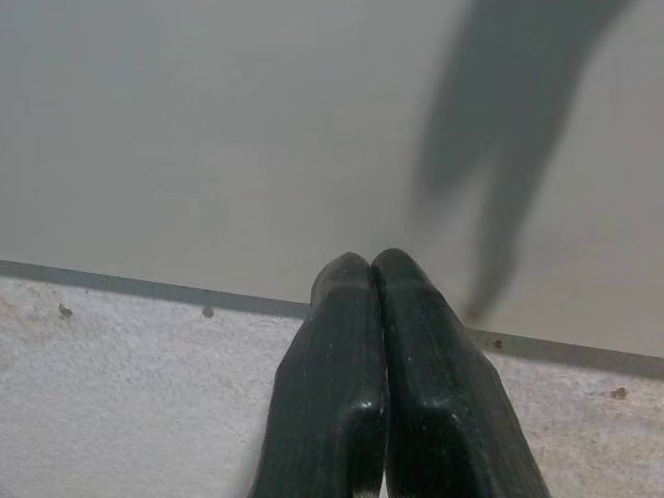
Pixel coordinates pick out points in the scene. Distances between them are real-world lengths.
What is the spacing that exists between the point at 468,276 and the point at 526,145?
0.03 metres

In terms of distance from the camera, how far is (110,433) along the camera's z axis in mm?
167

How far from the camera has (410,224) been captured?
9.6cm

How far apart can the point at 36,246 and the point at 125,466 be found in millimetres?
102

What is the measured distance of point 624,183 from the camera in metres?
0.08

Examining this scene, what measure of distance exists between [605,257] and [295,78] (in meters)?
0.08

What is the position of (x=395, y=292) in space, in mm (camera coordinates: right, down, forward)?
(13, 9, 83)

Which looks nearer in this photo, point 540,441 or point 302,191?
point 302,191

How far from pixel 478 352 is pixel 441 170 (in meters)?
0.04

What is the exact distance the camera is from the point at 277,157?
3.75 inches

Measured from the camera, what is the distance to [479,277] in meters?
0.10

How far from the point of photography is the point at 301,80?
0.09m

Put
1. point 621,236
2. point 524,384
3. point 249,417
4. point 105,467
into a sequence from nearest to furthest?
1. point 621,236
2. point 524,384
3. point 249,417
4. point 105,467

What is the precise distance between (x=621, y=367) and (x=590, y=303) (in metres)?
0.03

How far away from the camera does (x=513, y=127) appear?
8.2cm

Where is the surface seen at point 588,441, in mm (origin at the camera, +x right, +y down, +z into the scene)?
(74, 56, 120)

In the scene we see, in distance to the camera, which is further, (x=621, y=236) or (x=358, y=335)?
(x=621, y=236)

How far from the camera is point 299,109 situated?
89 mm

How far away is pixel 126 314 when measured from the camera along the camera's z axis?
134 millimetres

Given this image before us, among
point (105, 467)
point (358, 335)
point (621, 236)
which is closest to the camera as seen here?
point (358, 335)

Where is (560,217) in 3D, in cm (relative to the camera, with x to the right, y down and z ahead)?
(4.8, -0.6, 8.8)

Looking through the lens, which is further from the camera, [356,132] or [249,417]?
[249,417]

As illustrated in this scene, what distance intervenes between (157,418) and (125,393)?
0.01m
